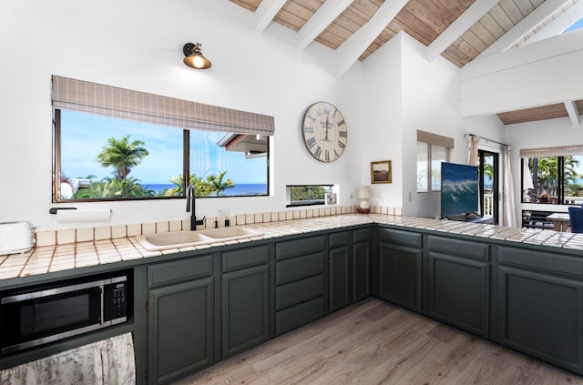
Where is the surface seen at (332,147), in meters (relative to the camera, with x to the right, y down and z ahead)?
(0.51, -0.57, 3.54)

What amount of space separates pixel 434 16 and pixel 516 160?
4223 mm

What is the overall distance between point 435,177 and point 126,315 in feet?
13.4

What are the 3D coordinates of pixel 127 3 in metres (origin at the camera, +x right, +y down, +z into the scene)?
(-1.26, -1.45, 2.14)

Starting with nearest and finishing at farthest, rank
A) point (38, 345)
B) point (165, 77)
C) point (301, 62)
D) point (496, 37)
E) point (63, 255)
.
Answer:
1. point (38, 345)
2. point (63, 255)
3. point (165, 77)
4. point (301, 62)
5. point (496, 37)

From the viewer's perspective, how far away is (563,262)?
1.88 meters

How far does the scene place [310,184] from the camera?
3346mm

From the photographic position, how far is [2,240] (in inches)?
62.8

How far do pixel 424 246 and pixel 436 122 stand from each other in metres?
2.22

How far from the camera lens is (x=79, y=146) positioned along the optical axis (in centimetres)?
205

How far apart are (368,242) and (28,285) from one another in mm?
2689

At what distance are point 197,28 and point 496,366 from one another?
357 cm

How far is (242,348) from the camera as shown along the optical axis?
2.08 metres

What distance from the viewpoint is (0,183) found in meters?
1.73

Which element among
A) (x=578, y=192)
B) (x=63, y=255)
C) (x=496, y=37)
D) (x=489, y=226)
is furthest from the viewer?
(x=578, y=192)

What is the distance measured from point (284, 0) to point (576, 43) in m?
3.53

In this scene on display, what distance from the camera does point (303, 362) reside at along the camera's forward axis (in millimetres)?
2025

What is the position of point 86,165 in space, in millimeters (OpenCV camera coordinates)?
(-1525, -204, 2080)

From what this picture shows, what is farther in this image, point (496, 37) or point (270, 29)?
point (496, 37)

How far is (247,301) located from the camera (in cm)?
210

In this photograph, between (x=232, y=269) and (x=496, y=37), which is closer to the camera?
(x=232, y=269)

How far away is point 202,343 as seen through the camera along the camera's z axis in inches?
74.0

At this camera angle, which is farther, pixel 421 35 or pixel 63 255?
pixel 421 35
